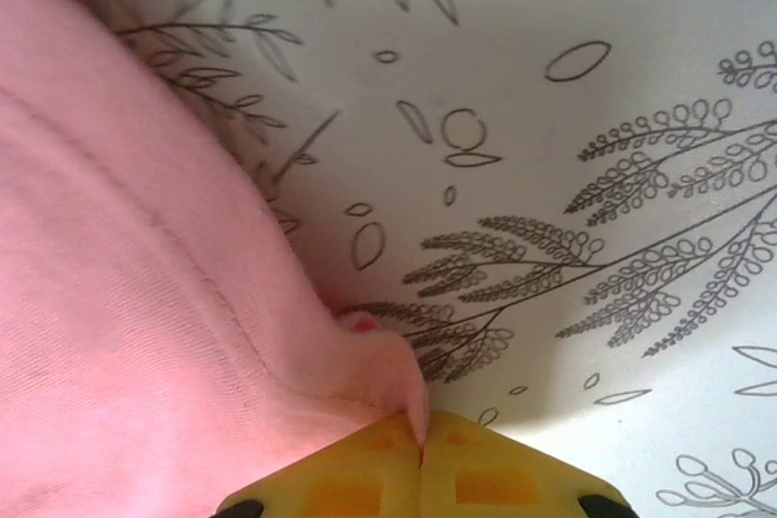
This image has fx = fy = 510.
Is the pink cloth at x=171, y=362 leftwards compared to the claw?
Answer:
yes
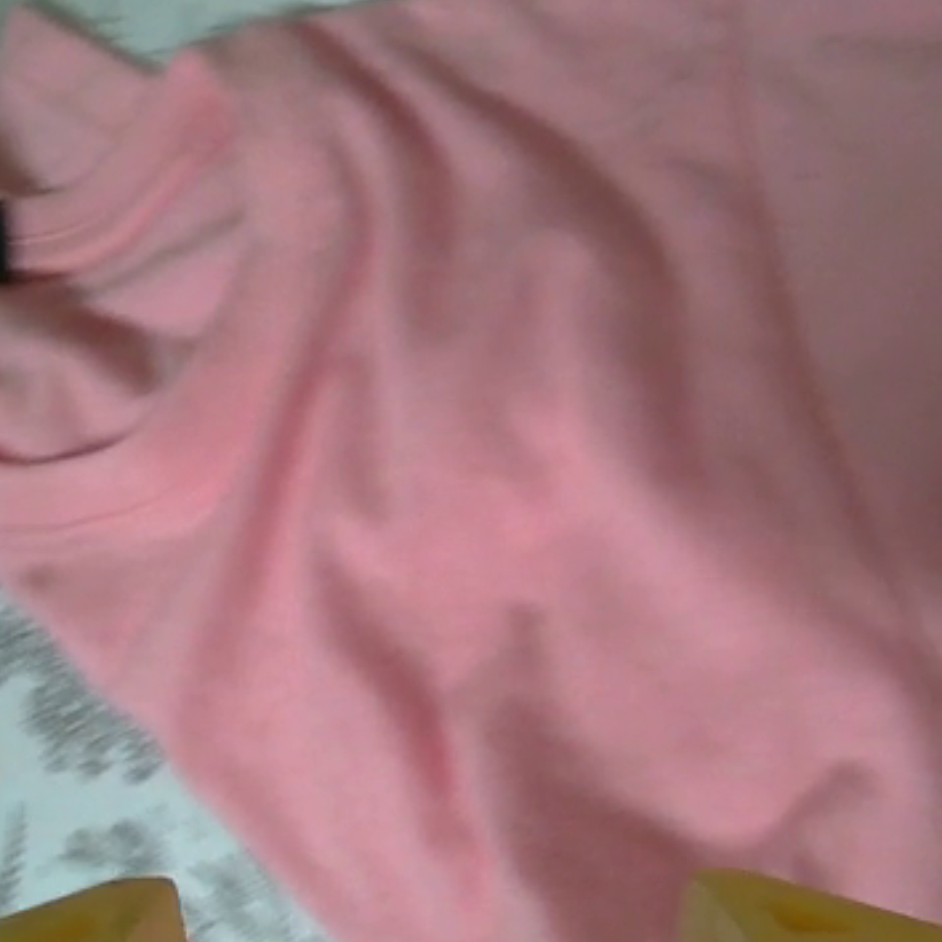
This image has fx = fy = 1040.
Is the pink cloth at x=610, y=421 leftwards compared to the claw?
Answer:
no
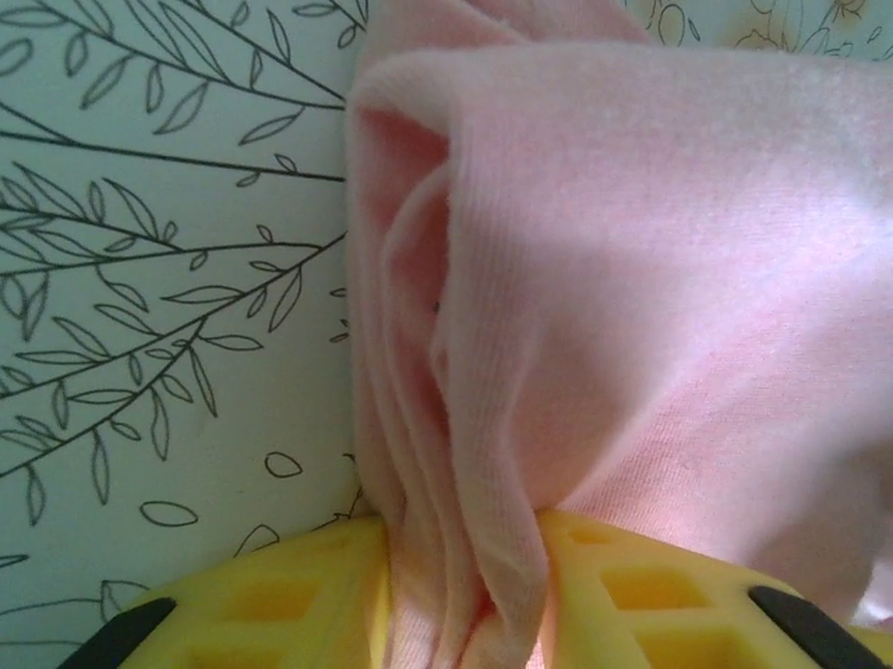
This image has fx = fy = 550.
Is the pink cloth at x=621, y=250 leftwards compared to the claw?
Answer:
no
